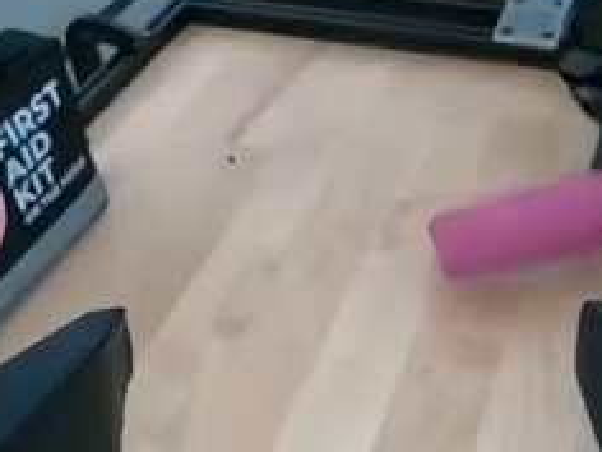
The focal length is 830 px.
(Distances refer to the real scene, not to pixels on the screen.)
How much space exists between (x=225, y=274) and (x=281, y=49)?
0.268 m

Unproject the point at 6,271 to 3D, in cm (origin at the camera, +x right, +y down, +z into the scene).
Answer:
(-17.3, 2.7, 48.2)

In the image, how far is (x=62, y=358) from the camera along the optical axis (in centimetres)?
8.8

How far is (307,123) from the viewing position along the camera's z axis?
2.055 ft

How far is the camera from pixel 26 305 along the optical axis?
1.673 ft

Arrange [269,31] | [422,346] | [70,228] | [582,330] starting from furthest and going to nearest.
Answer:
[269,31], [70,228], [422,346], [582,330]

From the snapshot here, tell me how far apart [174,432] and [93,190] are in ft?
0.613

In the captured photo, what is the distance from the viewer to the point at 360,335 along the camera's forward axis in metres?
0.471

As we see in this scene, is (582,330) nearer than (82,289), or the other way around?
(582,330)

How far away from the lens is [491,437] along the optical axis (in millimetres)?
418

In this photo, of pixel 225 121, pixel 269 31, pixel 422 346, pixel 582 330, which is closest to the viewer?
pixel 582 330

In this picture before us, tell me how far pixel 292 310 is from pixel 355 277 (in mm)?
45

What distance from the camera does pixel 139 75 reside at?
0.697 meters

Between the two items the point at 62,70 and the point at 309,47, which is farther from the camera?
the point at 309,47

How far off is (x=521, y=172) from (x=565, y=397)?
18.2cm

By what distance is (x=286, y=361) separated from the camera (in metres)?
0.463

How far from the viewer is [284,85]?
0.668m

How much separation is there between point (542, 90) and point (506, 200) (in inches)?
7.82

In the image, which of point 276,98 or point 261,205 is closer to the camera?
point 261,205

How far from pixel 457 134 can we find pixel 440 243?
156 millimetres

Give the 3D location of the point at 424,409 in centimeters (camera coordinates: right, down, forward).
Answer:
(6.3, 9.4, 43.2)

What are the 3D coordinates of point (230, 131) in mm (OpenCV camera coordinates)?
(-54, -72, 626)

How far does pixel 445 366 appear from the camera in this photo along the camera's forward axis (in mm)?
451
